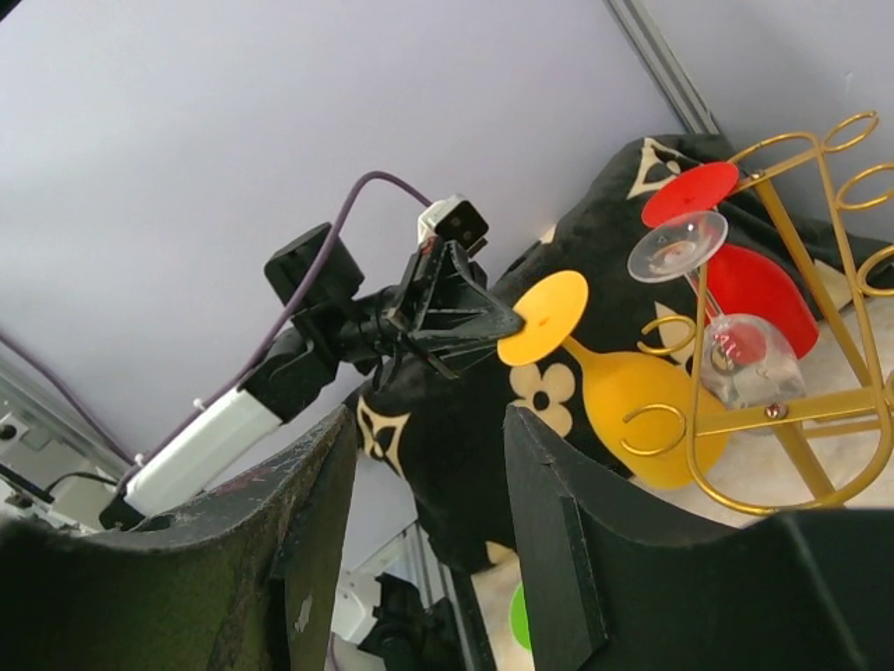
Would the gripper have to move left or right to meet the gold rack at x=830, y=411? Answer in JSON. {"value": "right"}
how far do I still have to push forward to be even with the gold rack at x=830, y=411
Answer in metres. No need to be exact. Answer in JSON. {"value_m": 0.04}
